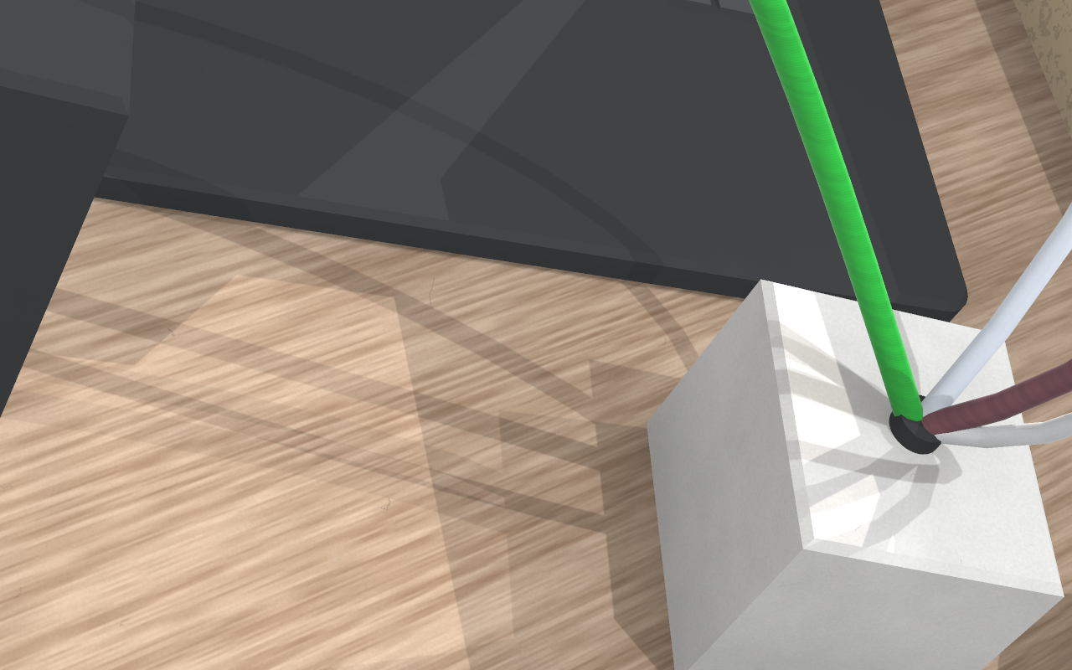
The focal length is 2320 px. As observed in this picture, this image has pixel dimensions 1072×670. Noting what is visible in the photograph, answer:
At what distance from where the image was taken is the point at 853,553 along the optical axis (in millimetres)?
506

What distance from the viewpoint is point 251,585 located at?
517mm

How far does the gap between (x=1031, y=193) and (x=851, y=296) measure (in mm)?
107

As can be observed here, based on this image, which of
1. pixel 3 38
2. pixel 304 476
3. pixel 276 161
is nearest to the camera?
pixel 3 38

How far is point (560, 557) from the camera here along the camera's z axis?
21.94 inches

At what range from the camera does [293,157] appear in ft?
1.908

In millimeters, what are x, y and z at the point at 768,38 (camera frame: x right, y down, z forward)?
(46, -58, 456)

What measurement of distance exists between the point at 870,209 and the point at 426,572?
0.194m

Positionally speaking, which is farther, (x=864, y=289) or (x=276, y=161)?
(x=276, y=161)

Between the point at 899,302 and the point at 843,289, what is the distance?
0.061ft

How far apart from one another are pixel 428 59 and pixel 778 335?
0.466 ft

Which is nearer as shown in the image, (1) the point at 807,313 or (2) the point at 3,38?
(2) the point at 3,38

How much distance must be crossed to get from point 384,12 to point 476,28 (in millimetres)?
27

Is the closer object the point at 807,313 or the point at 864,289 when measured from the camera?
the point at 864,289

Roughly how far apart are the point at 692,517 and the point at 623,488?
1.08 inches

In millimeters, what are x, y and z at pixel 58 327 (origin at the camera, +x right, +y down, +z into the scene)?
(-110, -2, 537)

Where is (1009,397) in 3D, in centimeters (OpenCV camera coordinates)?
(10.5, 1.4, 51.4)

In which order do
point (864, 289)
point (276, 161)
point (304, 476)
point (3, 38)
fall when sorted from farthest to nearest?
1. point (276, 161)
2. point (304, 476)
3. point (864, 289)
4. point (3, 38)

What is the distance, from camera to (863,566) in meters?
0.510

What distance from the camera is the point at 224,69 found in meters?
0.589

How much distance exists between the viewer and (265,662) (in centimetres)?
50.7

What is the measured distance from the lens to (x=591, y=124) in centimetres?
63.4

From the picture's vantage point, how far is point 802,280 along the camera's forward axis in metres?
0.633
